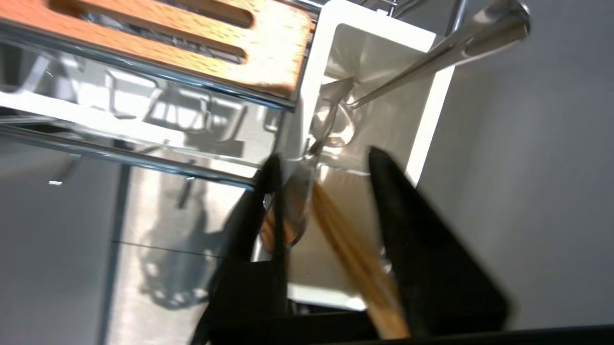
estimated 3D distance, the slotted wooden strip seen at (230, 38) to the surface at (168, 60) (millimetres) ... 33
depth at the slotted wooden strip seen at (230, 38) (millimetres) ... 156
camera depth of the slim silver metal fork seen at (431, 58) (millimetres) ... 145
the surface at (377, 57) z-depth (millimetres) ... 172
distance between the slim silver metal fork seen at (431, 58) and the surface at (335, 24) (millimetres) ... 47
